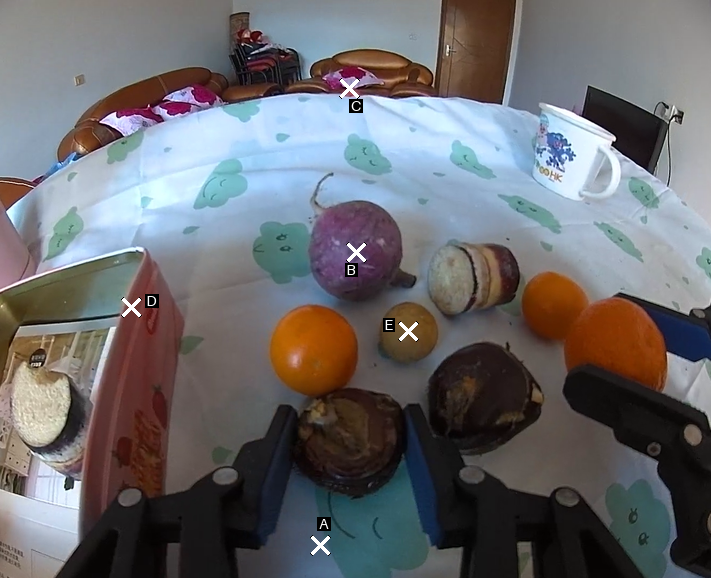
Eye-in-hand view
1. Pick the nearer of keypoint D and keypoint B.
Keypoint D is nearer.
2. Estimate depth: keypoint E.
The depth is 0.135 meters.
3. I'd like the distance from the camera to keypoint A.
The depth is 0.086 meters.
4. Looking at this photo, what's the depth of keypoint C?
The camera is 2.818 meters from keypoint C.
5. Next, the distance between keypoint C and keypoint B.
The distance is about 3.338 meters.
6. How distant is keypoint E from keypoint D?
They're about 0.114 meters apart.
